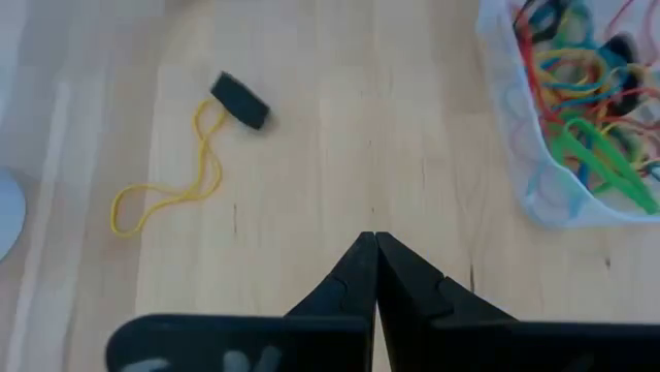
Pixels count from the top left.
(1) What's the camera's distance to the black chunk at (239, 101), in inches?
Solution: 10.0 in
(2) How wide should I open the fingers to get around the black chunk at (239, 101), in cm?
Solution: 2.4 cm
